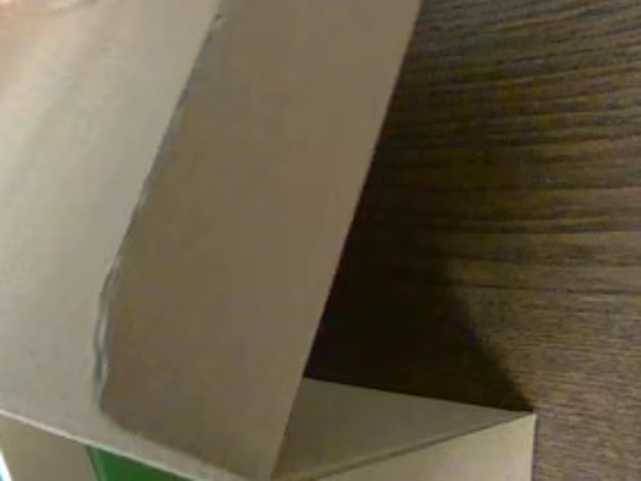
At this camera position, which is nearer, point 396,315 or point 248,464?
point 248,464

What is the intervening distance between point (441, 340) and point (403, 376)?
0.050ft

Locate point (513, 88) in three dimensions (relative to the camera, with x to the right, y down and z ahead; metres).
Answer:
(0.047, -0.037, 0.184)

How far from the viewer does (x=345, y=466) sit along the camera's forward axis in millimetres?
124

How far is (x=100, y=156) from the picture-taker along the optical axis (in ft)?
0.557

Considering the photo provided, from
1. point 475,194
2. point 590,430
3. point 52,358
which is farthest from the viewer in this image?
point 475,194

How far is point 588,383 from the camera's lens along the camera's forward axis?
16.9 centimetres

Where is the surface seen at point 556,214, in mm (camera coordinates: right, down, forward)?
(55, -6, 176)

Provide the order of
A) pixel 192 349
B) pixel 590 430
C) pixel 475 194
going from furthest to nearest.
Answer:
pixel 475 194 → pixel 590 430 → pixel 192 349

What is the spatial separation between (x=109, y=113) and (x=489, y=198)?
0.316 feet

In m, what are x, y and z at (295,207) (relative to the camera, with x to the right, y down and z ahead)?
(-0.004, -0.005, 0.110)

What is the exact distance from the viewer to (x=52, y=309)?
15.1 cm

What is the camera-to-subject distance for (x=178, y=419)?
3.83 inches

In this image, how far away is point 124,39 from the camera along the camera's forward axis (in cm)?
18.8

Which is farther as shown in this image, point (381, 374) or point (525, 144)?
point (381, 374)

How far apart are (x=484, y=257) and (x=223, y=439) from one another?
104 millimetres

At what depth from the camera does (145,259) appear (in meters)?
0.095

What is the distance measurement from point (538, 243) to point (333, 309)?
6.3 centimetres

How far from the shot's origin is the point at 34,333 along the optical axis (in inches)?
5.93

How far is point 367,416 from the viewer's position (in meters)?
0.163

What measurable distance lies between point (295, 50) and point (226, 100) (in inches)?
0.59

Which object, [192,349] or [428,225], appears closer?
[192,349]

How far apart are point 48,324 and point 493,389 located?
10.7cm
